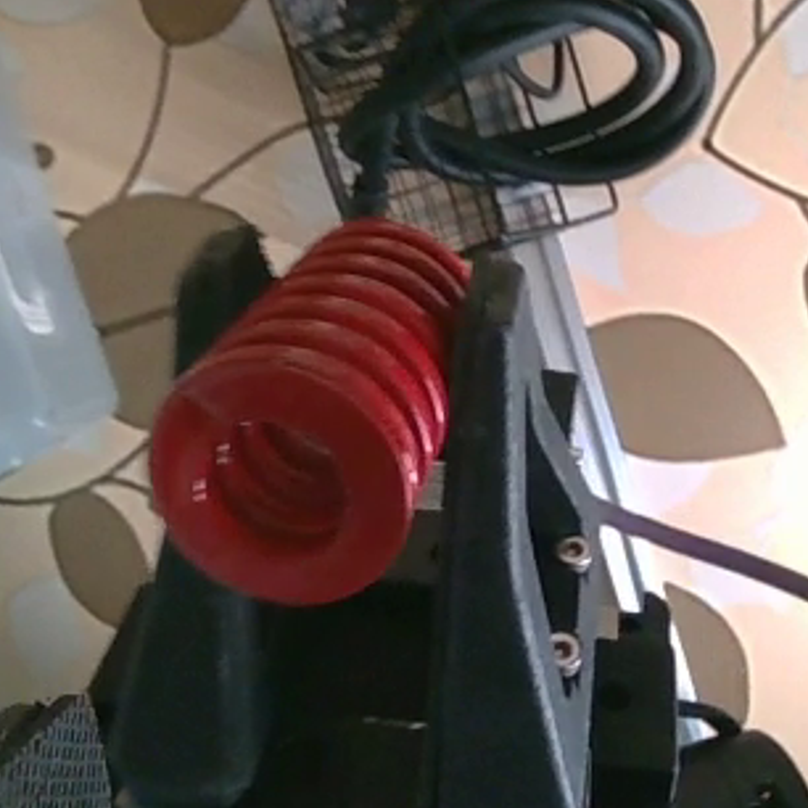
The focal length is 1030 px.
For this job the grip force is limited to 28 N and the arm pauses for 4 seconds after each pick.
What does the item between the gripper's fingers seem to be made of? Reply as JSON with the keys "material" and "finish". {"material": "metal", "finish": "glossy red coating"}
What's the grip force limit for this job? 28 N
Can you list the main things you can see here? Red spring, black gripper, black cable, wire rack, leaf-patterned surface
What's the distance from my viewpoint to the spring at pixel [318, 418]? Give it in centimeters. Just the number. 10.2
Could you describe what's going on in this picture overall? A black gripper holds a thick red coil spring between its two fingers. Behind it are a looped black cable and a dark wire rack, against a surface patterned with brown and pale leaf shapes. Something pale and translucent shows at the left edge.
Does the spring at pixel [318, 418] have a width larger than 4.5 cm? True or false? False.
